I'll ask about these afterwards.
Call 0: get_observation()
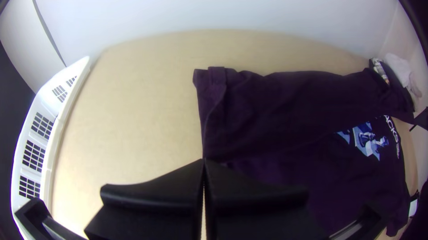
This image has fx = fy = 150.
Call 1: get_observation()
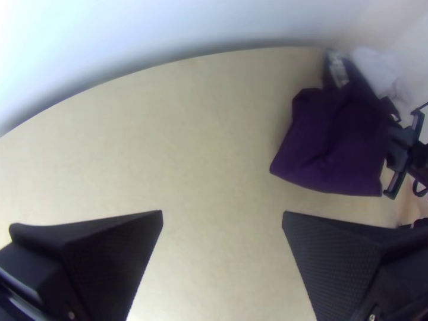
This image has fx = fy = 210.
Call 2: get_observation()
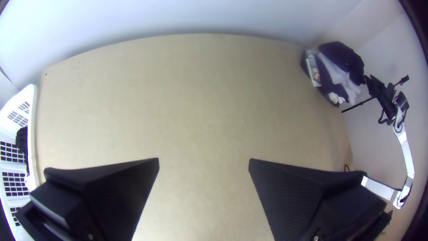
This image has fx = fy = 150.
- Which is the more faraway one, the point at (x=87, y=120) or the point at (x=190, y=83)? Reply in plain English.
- That would be the point at (x=190, y=83).
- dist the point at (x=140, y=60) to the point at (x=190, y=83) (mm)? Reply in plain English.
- About 146 millimeters apart.
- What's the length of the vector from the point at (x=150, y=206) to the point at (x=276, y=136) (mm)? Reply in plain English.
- Around 358 millimeters.
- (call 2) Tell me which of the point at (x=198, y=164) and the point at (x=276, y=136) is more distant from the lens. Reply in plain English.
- The point at (x=276, y=136) is the more distant one.
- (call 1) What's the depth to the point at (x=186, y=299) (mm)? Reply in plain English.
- Depth: 263 millimeters.
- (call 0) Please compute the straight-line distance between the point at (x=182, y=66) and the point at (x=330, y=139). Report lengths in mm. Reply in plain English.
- 290 millimeters
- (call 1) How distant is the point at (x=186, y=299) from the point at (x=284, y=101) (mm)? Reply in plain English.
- Looks like 440 millimeters.
